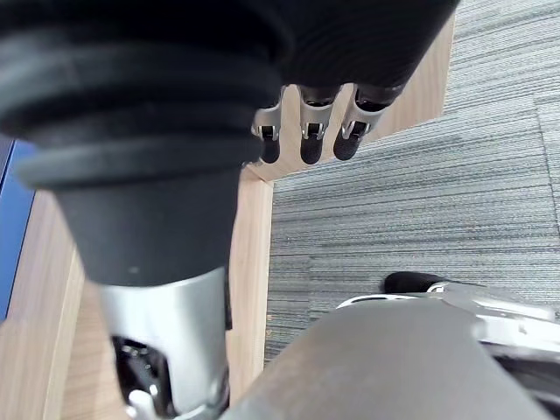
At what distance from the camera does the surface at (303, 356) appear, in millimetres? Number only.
97

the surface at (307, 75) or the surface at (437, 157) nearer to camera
surface at (307, 75)

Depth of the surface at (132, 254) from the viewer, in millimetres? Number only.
62

